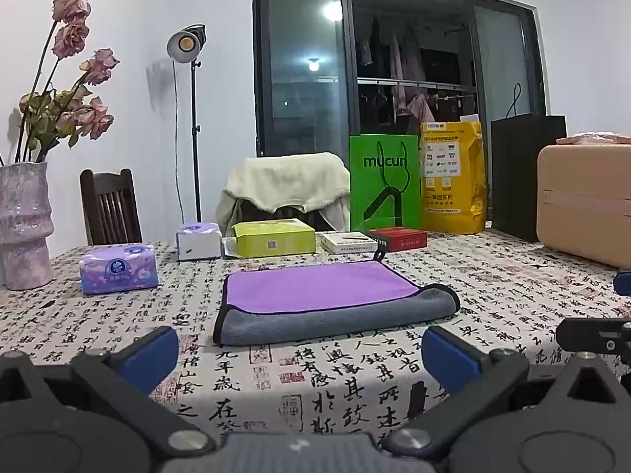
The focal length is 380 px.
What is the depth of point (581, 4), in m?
2.41
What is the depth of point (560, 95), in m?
2.56
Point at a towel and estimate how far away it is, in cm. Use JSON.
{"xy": [329, 298], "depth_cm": 53.7}
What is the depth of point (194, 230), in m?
0.80
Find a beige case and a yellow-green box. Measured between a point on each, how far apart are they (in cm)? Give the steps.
Beige case: pixel (601, 211), depth ≈ 55.8 cm
Yellow-green box: pixel (275, 238), depth ≈ 82.3 cm
Gap in the image plane ≈ 62.9 cm
Depth gap = 82.3 − 55.8 = 26.5 cm
Distance = √(gap in the image plane² + depth gap²) = √(62.9² + 26.5²) = 68.3 cm
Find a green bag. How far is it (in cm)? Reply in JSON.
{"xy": [385, 188], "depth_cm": 97.4}
